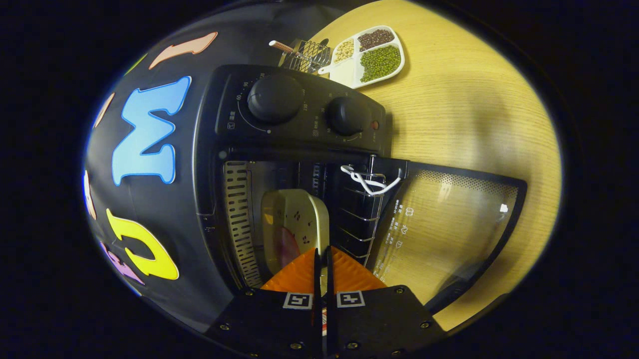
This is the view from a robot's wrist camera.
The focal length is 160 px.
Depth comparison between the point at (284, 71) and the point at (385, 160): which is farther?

point at (385, 160)

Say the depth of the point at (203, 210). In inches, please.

3.3

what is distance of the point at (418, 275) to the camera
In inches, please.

5.1

